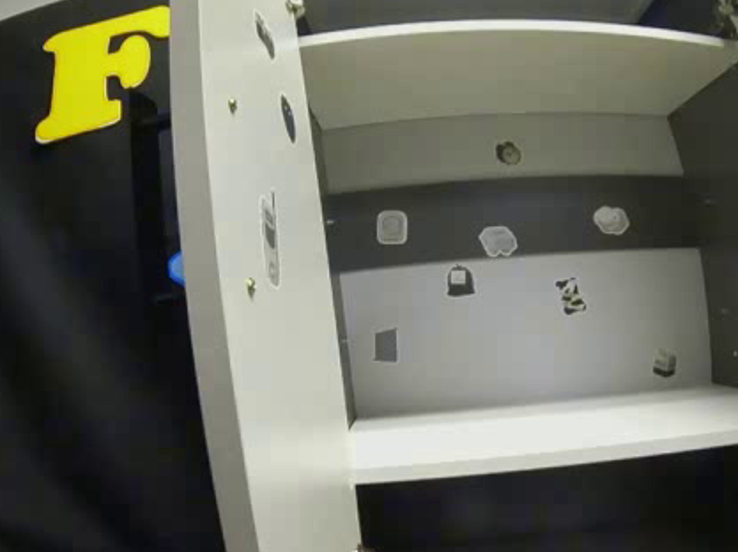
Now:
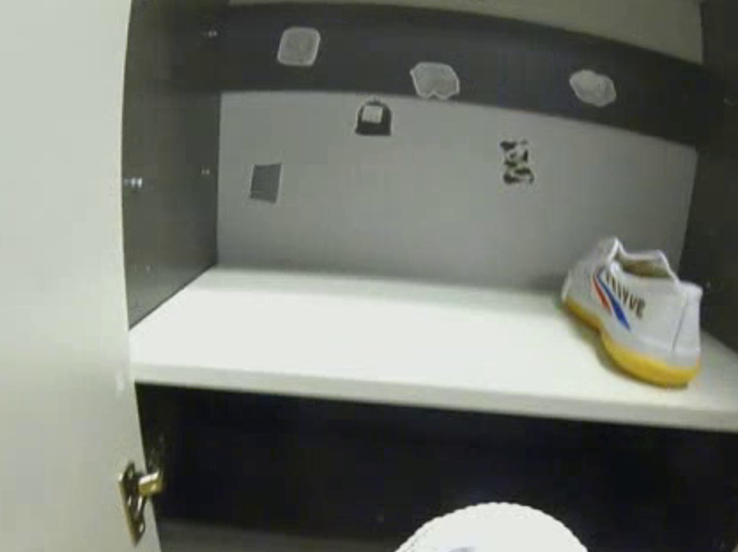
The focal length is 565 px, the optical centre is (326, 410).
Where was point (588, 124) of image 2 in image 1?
[614, 251]
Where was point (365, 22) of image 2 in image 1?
[435, 198]
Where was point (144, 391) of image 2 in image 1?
[360, 491]
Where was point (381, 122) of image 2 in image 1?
[465, 283]
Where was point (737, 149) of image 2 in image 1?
[723, 239]
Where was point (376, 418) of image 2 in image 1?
[505, 520]
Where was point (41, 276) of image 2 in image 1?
[318, 393]
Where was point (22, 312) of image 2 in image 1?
[315, 414]
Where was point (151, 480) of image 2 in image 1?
out of view
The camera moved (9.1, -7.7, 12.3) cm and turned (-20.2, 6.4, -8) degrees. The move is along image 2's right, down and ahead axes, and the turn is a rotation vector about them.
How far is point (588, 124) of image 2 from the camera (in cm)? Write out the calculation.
Match in image 1: (614, 251)
Lens distortion: too large to triangulate
Depth ≈ 44.4 cm
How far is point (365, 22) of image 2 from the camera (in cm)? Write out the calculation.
Match in image 1: (435, 198)
Lens distortion: too large to triangulate
Depth ≈ 41.1 cm
